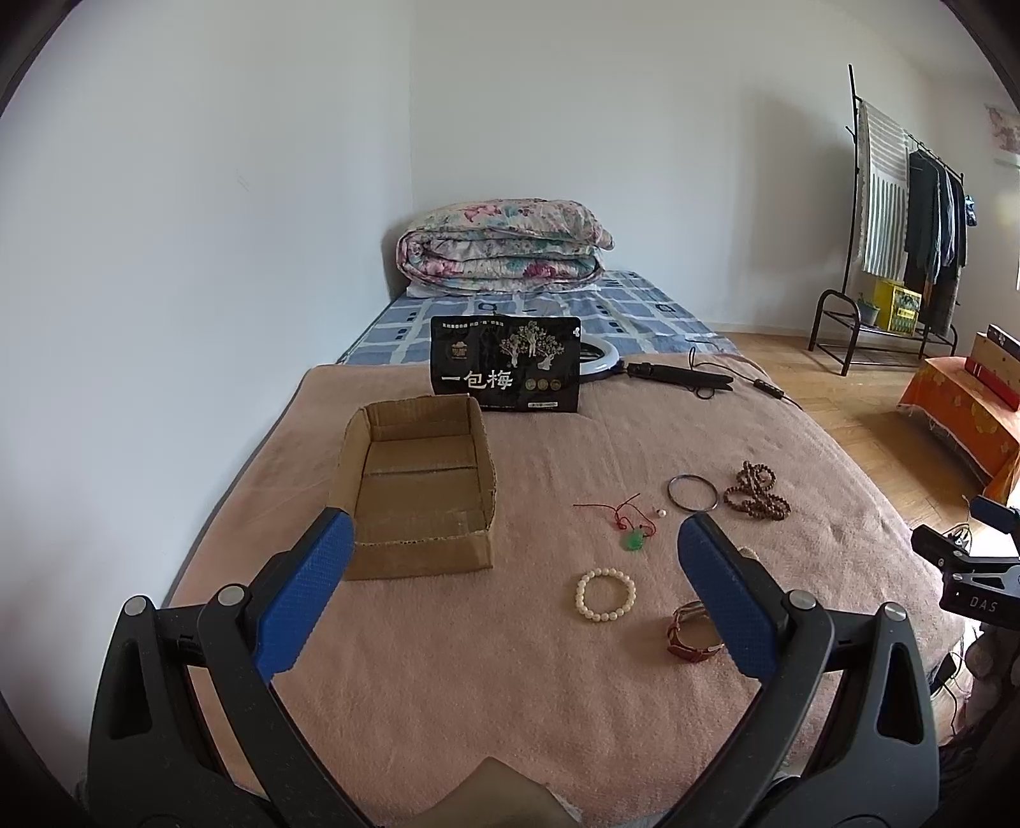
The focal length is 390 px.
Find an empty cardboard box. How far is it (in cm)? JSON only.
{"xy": [417, 488], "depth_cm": 47.0}
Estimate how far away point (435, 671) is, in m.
0.271
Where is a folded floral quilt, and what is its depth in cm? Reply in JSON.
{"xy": [503, 246], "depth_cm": 126.6}
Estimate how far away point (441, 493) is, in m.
0.461
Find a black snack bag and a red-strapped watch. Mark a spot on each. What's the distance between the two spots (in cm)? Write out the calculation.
Black snack bag: pixel (505, 373), depth ≈ 61.6 cm
Red-strapped watch: pixel (692, 634), depth ≈ 28.6 cm
Difference in the image plane ≈ 31.1 cm
Depth difference = 61.6 - 28.6 = 33.0 cm
Distance = sqrt(difference in the image plane^2 + depth difference^2) = sqrt(31.1^2 + 33.0^2) = 45.3 cm
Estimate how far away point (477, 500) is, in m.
0.449
